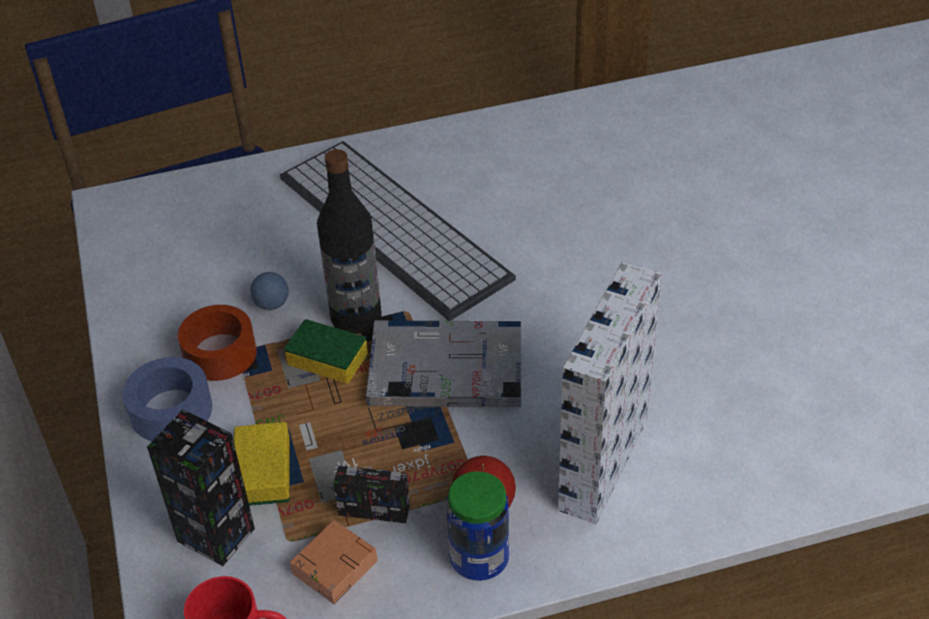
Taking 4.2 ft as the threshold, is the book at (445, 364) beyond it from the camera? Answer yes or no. yes
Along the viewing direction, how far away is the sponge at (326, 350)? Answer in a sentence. It's about 6.2 ft away.
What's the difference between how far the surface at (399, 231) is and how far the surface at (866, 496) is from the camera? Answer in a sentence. The surface at (399, 231) is farther by 1.2 ft.
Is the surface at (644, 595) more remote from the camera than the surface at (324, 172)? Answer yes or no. yes
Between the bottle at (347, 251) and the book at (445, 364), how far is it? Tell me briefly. Just about 0.7 ft.
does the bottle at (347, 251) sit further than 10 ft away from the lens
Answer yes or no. no
